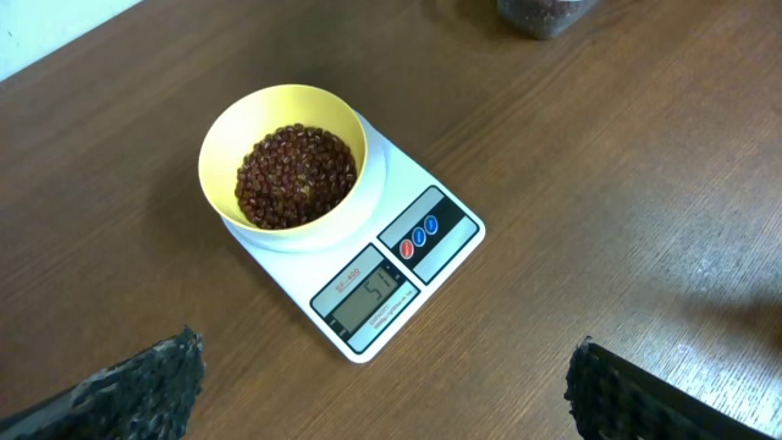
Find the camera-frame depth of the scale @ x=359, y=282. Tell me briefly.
The depth is 308 millimetres.

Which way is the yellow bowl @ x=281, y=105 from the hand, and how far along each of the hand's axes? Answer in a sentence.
Move 88 millimetres to the left, 16 millimetres up and 254 millimetres forward.

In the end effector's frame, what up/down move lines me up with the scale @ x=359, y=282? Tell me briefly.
The gripper should go 106 millimetres down.

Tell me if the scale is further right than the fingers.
No.

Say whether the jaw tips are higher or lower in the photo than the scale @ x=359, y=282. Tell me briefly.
In the photo, the jaw tips appear lower than the scale @ x=359, y=282.

